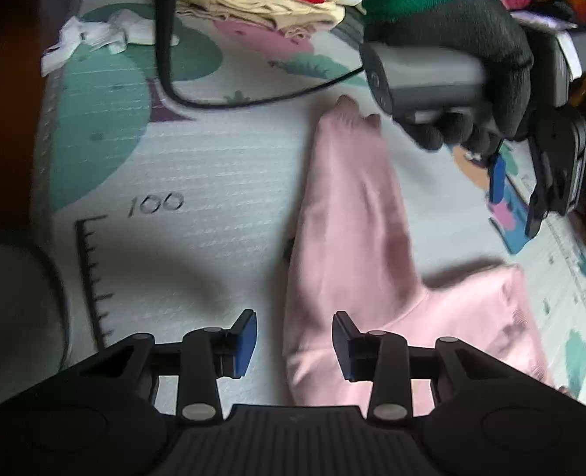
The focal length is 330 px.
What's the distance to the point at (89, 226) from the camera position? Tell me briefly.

About 17.2 centimeters.

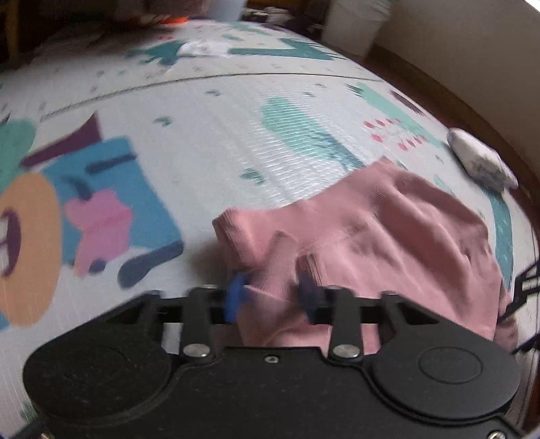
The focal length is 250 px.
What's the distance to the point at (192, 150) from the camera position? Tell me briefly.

About 26.4 centimeters.

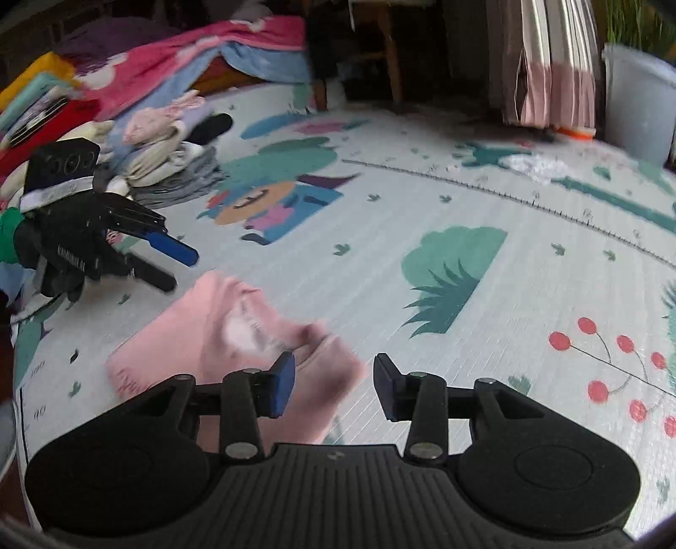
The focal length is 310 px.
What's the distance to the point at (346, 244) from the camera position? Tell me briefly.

About 40.3 centimeters.

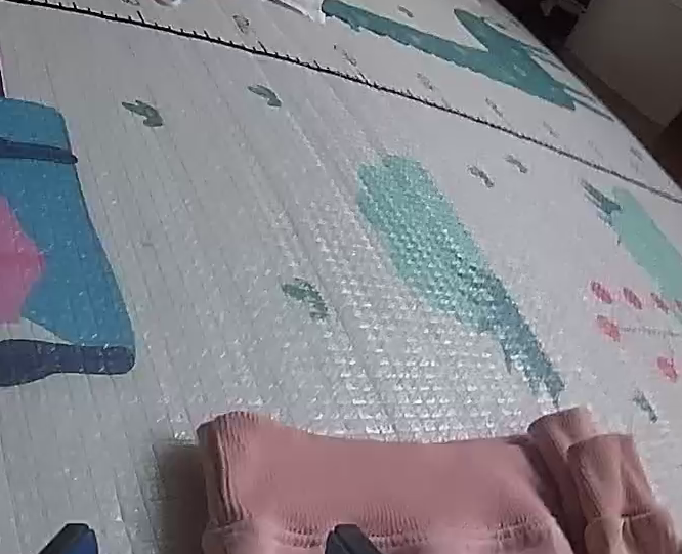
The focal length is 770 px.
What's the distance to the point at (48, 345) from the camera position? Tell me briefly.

About 26.0 centimeters.

